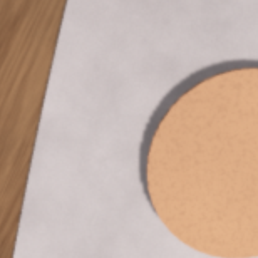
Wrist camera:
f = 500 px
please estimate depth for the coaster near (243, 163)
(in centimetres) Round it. 25 cm
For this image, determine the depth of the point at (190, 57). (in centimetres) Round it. 24 cm
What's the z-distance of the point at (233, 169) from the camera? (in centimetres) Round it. 25 cm
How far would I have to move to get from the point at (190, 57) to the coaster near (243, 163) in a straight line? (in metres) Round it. 0.06 m
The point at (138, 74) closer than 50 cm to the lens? yep
